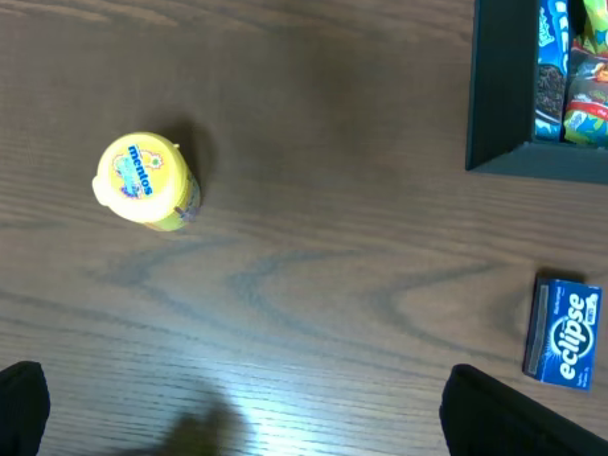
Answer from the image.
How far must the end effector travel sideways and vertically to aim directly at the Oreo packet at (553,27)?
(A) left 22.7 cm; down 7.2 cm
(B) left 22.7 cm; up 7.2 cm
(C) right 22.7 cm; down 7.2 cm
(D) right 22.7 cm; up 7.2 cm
D
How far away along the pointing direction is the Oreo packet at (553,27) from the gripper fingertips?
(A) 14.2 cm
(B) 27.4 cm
B
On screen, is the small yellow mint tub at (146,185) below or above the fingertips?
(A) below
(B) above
B
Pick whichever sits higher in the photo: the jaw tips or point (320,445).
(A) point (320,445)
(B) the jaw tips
B
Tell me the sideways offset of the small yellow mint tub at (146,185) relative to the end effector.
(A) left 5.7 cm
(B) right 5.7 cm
A
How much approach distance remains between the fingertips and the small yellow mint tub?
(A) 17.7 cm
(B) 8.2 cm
A
